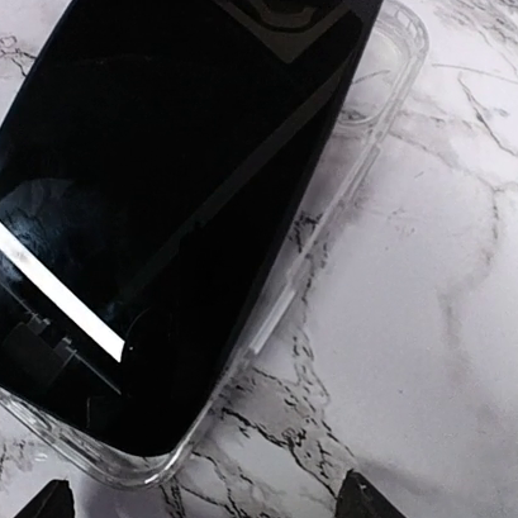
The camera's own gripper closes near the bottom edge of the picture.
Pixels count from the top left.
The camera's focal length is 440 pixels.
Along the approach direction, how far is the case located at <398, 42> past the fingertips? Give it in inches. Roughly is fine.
Still 3 in.
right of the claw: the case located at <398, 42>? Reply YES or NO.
YES
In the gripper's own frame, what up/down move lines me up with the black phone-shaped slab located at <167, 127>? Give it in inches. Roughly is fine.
It's 3 in up in the gripper's frame.
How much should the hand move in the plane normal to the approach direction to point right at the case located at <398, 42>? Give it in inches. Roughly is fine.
The gripper should go 2 in right and 4 in up.
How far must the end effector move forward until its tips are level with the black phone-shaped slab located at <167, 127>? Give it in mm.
Close to 32 mm.
